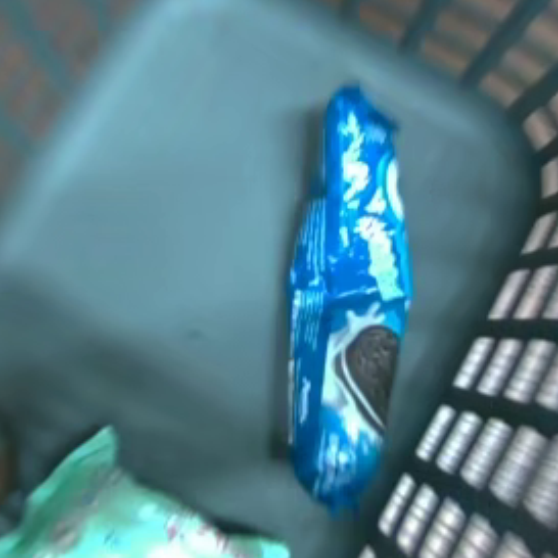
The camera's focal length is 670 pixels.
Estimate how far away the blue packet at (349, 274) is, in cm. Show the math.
True size: about 19.0 cm
Edge pixels: (349, 86), (349, 507)
Size in pixels = 507 - 86 = 421 px
Depth = focal length * true size / size in pixels = 670 * 19.0 / 421 = 30.2 cm
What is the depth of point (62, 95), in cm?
32.3
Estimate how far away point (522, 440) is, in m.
0.24
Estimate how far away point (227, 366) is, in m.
0.33
